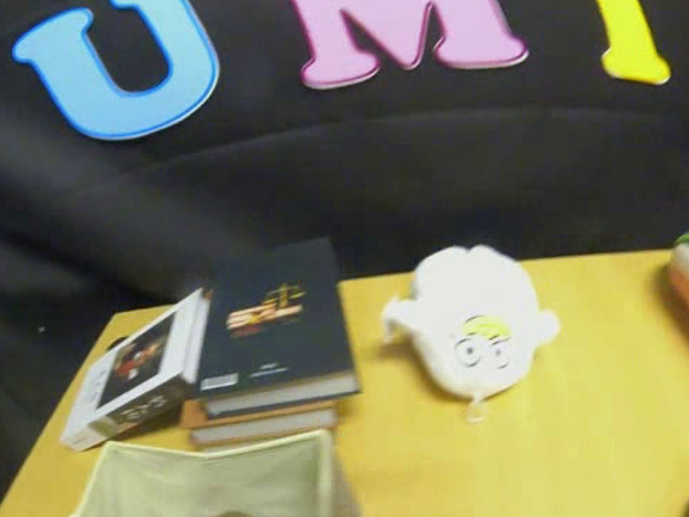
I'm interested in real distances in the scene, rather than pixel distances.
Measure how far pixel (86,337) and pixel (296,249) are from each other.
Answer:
The actual distance between pixel (86,337) and pixel (296,249) is close to 60.0 centimetres.
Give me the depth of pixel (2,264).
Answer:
The distance between the lens and pixel (2,264) is 78.4 centimetres.
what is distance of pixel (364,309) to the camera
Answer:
Pixel (364,309) appears at a camera distance of 69.3 centimetres.
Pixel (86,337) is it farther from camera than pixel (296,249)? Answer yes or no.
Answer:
Yes
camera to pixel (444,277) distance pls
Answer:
The photo places pixel (444,277) at a depth of 53.2 centimetres.
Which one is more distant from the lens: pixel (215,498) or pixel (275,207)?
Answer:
Between pixel (215,498) and pixel (275,207), the greater distance from the camera belongs to pixel (275,207).
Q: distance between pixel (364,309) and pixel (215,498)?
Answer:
The actual distance between pixel (364,309) and pixel (215,498) is close to 41.1 centimetres.
